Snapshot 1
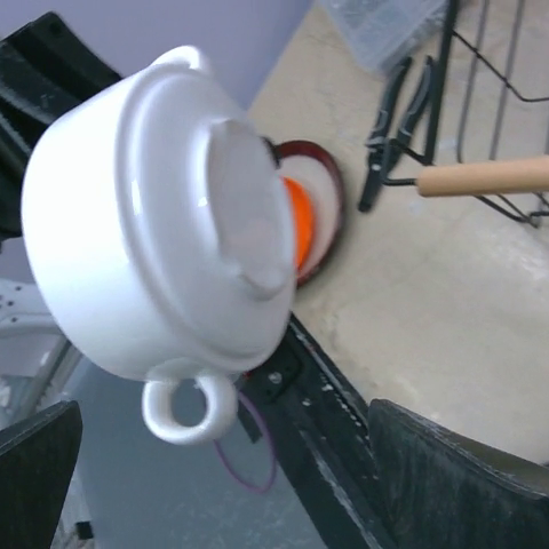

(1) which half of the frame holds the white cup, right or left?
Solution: left
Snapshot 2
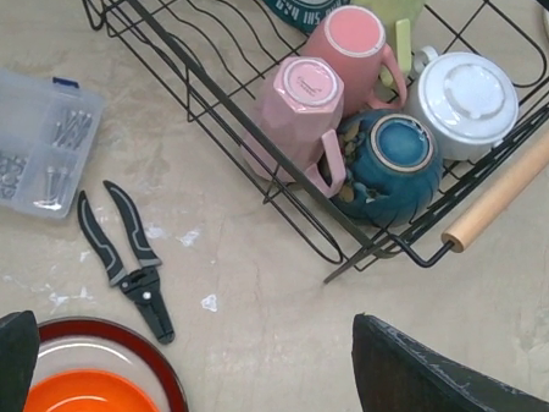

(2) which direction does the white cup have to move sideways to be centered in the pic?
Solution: left
